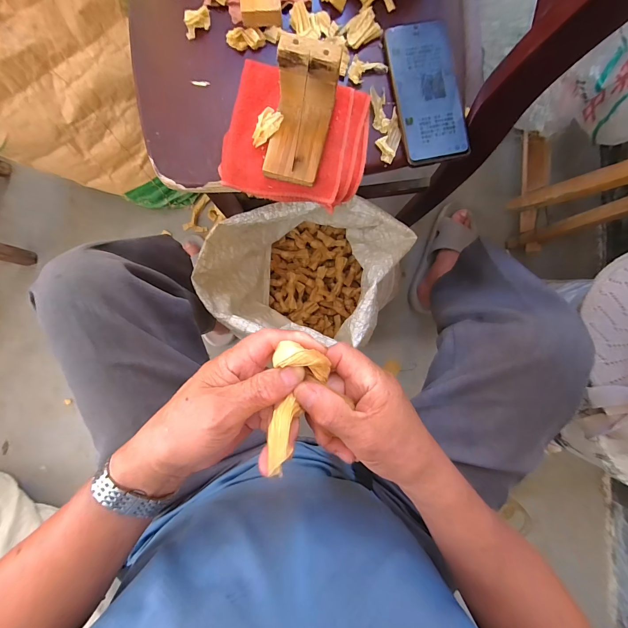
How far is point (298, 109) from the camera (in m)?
0.299
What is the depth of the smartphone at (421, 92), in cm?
37.4
